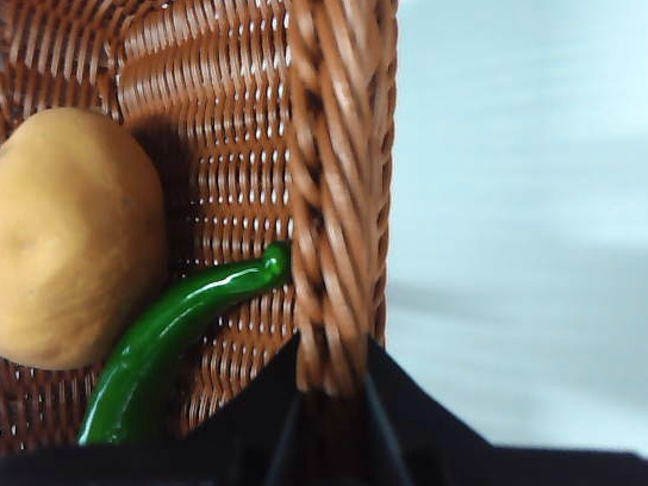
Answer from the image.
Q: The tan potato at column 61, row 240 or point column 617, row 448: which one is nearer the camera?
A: The tan potato at column 61, row 240
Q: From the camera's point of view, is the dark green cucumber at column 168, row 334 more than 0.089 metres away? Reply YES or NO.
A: YES
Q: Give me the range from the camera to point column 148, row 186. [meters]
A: Approximately 0.185 metres
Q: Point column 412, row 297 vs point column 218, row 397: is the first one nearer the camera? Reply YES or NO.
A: NO
